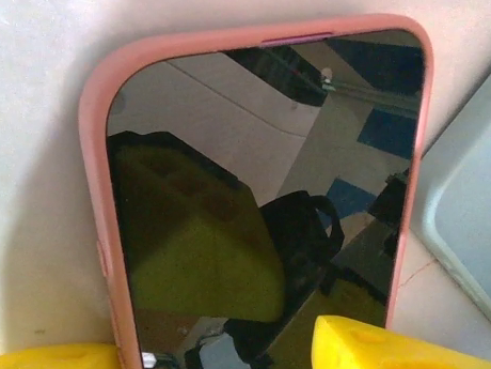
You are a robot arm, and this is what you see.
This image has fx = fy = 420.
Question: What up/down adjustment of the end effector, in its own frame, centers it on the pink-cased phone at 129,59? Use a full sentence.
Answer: In the wrist camera image, the vertical offset of the pink-cased phone at 129,59 from the gripper's pointing line is 6.2 cm up.

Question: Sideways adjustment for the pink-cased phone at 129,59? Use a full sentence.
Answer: To be in line with the pink-cased phone at 129,59, the fingertips should slide 1.2 cm to the left.

